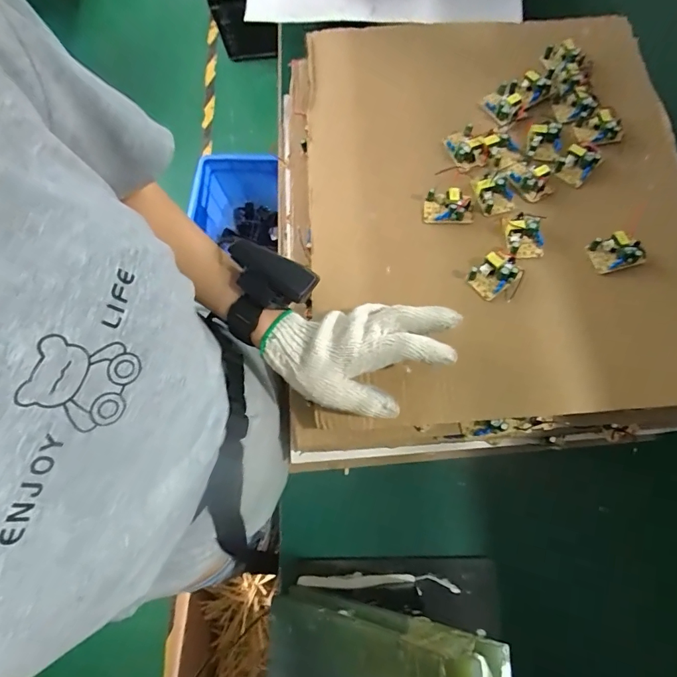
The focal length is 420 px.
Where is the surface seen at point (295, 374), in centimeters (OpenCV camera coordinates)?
(-3.3, 3.1, 34.6)

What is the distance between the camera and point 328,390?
34.1 centimetres

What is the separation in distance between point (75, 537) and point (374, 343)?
0.218 meters

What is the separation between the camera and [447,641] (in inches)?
9.84

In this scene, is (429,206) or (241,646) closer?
(429,206)

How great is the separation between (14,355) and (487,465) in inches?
20.77

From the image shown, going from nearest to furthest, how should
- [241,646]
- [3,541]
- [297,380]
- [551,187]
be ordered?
1. [3,541]
2. [297,380]
3. [551,187]
4. [241,646]

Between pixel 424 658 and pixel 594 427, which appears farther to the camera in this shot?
pixel 594 427

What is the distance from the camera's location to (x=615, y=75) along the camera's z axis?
1.641 feet

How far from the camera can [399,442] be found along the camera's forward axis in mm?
408

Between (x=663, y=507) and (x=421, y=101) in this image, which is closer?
(x=663, y=507)

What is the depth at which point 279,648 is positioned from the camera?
385 millimetres

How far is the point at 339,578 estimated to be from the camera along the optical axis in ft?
1.374

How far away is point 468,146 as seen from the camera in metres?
0.460

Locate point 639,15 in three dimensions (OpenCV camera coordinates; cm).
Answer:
(51.4, -54.5, 69.3)

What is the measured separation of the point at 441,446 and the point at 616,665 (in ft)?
1.159

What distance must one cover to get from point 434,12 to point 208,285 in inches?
22.03

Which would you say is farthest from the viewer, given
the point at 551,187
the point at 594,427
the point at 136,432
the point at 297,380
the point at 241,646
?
the point at 241,646

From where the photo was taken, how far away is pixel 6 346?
17.8 cm

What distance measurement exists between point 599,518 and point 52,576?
0.564m

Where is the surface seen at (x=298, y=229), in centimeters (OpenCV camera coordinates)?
(-4.1, -11.7, 47.1)

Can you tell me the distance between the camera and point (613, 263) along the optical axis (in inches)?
15.60

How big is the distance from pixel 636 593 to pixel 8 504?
62.2cm
